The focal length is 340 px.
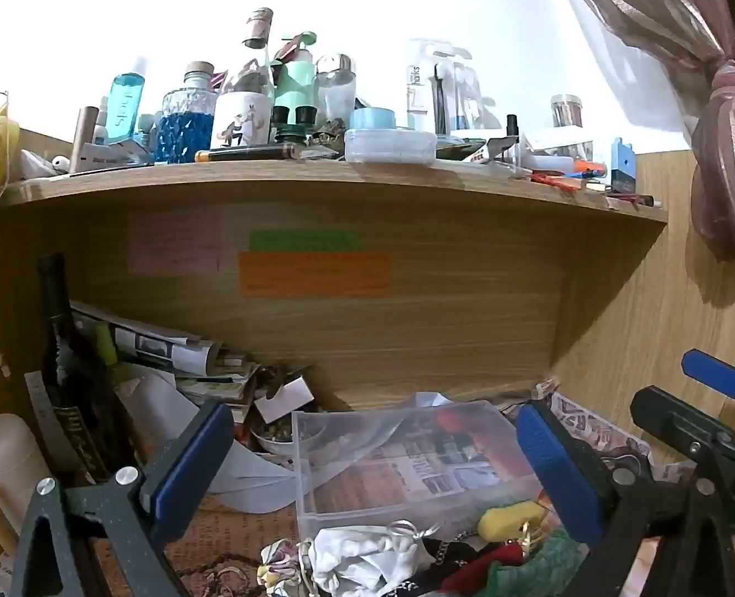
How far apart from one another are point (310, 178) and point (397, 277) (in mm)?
272

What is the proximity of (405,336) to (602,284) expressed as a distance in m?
0.324

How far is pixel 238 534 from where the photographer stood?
10.44 inches

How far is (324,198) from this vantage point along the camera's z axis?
15.13 inches

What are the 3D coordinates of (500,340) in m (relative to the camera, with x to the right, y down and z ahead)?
(0.222, 0.070, 0.535)

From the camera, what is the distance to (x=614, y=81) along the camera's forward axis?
0.375 meters

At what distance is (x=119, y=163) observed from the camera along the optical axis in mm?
235

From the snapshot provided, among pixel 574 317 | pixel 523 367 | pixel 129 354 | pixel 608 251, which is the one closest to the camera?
pixel 129 354

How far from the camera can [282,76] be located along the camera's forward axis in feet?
1.090

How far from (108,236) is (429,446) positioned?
0.553 metres

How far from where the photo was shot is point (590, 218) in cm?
42.9

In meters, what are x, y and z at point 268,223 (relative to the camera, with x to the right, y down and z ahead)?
(-0.132, -0.100, 0.432)

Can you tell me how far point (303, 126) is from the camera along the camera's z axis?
297 mm

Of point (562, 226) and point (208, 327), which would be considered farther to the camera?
point (562, 226)

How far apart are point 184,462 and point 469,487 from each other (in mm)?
377

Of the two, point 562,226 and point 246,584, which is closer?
point 246,584

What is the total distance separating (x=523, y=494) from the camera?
279 mm
